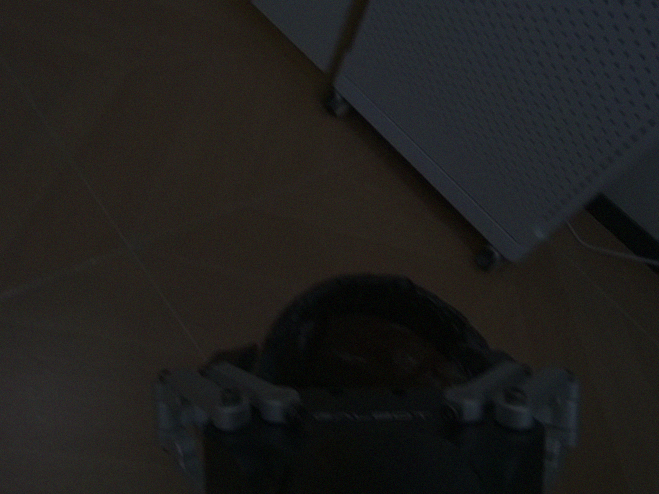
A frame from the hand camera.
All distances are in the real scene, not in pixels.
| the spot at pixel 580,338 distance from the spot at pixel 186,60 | 40.4 inches. |
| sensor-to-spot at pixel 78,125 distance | 29.8 inches. |
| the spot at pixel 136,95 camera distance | 33.3 inches. |
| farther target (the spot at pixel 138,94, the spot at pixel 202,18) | The spot at pixel 202,18. |
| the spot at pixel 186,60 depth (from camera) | 37.6 inches. |
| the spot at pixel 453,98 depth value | 30.2 inches. |
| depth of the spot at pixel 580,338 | 33.0 inches. |
